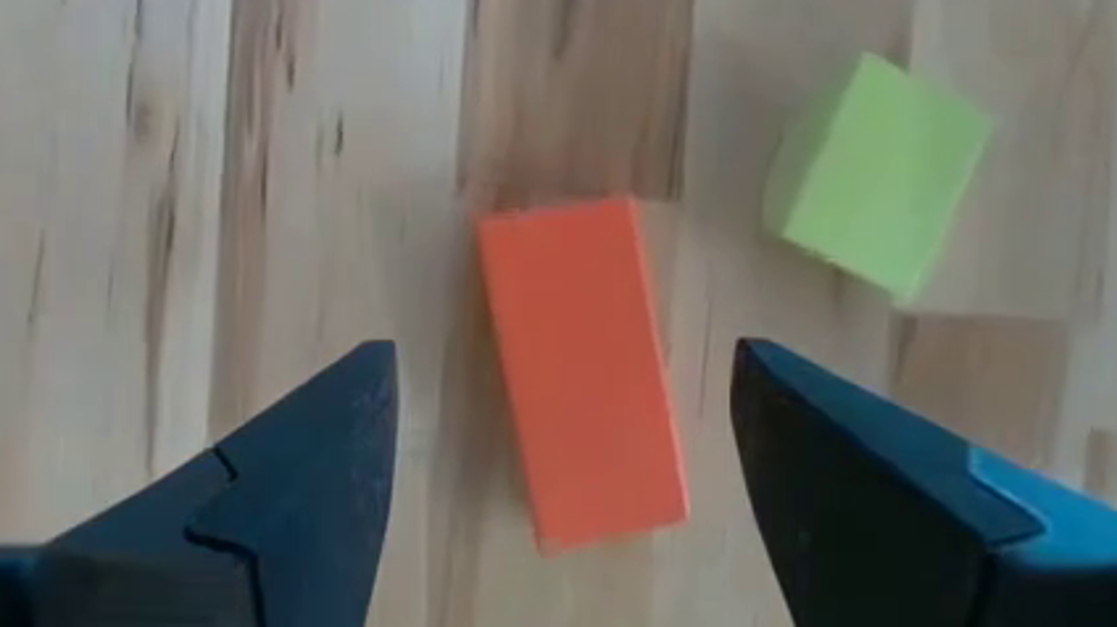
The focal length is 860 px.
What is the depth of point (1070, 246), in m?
0.166
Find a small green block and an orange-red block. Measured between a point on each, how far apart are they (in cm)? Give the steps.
Small green block: at (883, 146), depth ≈ 15.0 cm
Orange-red block: at (567, 283), depth ≈ 15.0 cm
Difference in the image plane ≈ 6.0 cm
Depth difference = 15.0 - 15.0 = 0.0 cm
Total distance = √(difference in the image plane² + depth difference²) = √(6.0² + 0.0²) = 6.0 cm
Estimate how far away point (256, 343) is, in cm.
15.7
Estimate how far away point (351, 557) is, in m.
0.084
